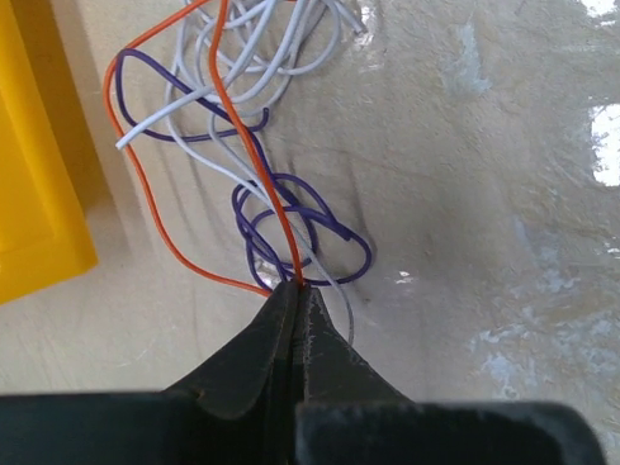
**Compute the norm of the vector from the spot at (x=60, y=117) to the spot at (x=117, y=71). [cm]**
3.4cm

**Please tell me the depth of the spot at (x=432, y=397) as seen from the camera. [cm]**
17.9cm

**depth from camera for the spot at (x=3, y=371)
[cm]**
25.1cm

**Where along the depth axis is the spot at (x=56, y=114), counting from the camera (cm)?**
18.8cm

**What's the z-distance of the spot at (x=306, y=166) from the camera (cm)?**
16.4cm

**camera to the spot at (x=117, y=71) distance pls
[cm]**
17.2cm

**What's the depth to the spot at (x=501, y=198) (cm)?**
14.7cm

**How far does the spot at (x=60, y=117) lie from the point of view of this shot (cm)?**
18.7cm

